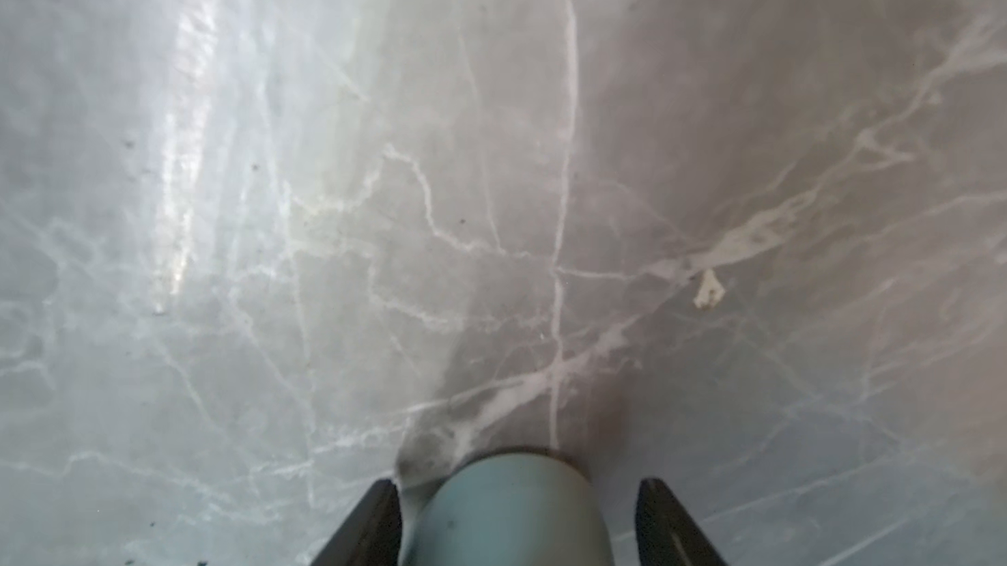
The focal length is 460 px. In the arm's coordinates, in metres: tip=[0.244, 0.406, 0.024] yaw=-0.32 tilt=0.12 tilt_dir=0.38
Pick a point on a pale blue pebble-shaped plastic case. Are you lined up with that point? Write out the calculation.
Pale blue pebble-shaped plastic case: pixel (508, 560)
Going straight down, the gripper lands at: (512, 502)
Gap right in the picture: about -0.002 m
Gap up in the picture: about 0.006 m (as if seen from straight overhead; perspective puts the point's pixel below the landing spot)
Picture right, in the arm's axes = (cos(yaw), sin(yaw)) = (cos(-0.32), sin(-0.32)) = (0.949, -0.315)
Picture up, in the arm's axes = (-sin(yaw), cos(yaw)) = (0.315, 0.949)
Move = gap right * picture right + gap up * picture up = -0.002 * (0.949, -0.315) + 0.006 * (0.315, 0.949) = (0.000, 0.006) m
Target = tip + move = (0.244, 0.406) + (0.000, 0.006) = (0.244, 0.412) m
Length of the move = sqrt(0.000^2 + 0.006^2) = 0.006 m
Lined up (within 0.02 m)? 0.006 < 0.02, so yes
